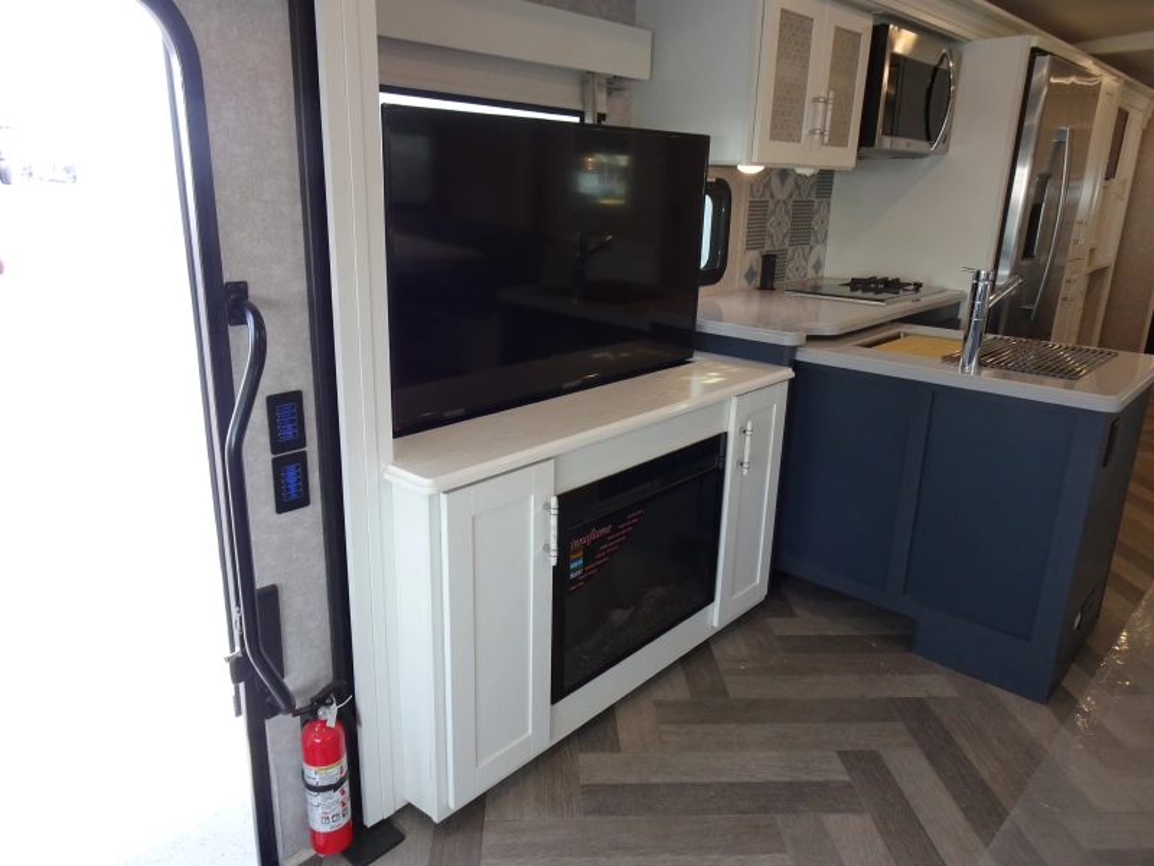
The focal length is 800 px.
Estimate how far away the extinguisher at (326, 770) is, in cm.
155.0
